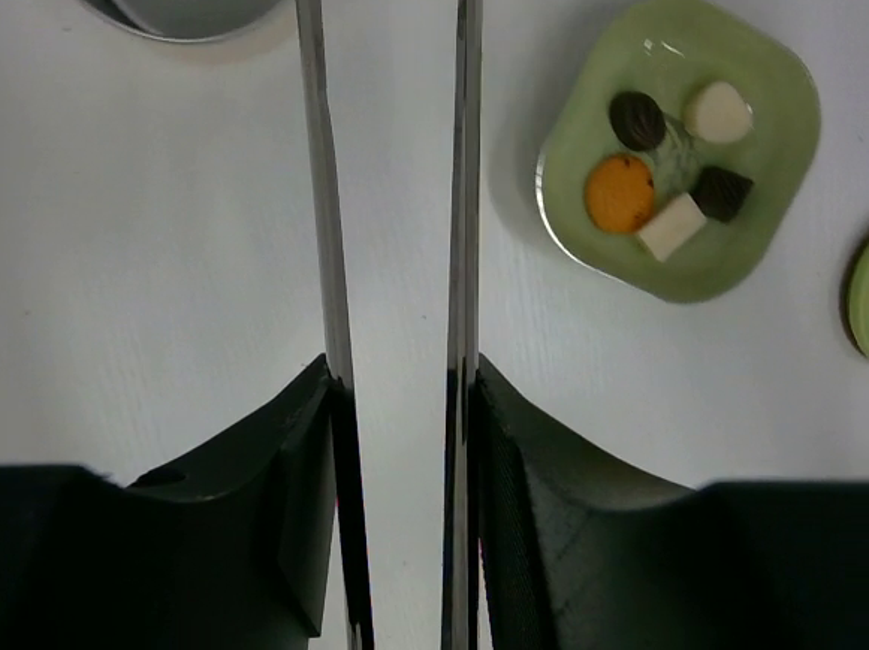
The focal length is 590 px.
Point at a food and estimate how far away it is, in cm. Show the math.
Location: (618, 195)
Endpoints: (619, 154), (619, 232)
Size in pixels = 232 - 154 = 78 px
True size ≈ 4.3 cm
Distance = focal length * true size / size in pixels = 590 * 4.3 / 78 = 32.5 cm
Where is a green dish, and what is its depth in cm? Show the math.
Location: (675, 44)
Endpoints: (614, 277), (744, 23)
Size in pixels = sqrt((744 - 614)^2 + (277 - 23)^2) = 285 px
True size ≈ 14.3 cm
Distance = focal length * true size / size in pixels = 590 * 14.3 / 285 = 29.6 cm
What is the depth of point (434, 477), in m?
0.352
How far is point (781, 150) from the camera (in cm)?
31.6
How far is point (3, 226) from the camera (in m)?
0.289
